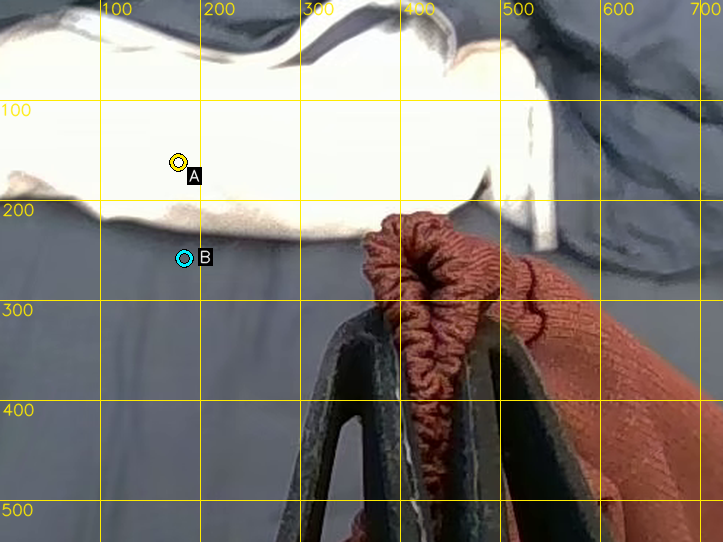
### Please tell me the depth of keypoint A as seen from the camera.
About 60.6 centimetres.

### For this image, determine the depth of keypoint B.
About 60.2 centimetres.

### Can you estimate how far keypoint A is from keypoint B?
About 6.1 centimetres.

